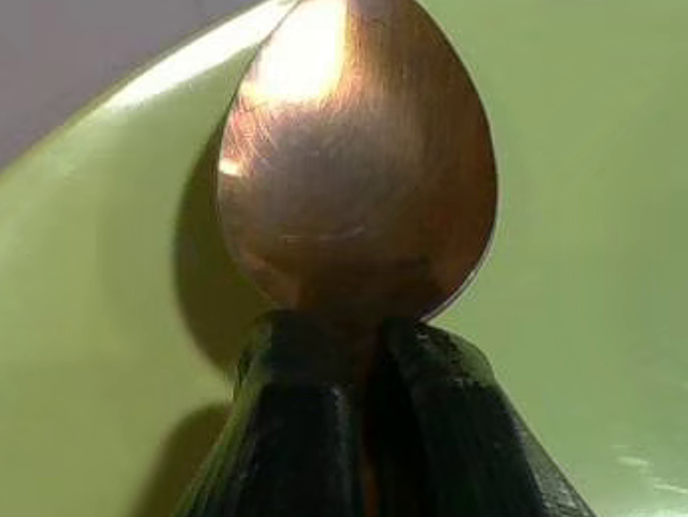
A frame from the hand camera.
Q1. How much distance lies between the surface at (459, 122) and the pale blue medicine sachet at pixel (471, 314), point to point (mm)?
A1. Not in the image

Q2. From the camera, how far is the copper spoon at pixel (357, 150) (mm)?
A2. 118 millimeters

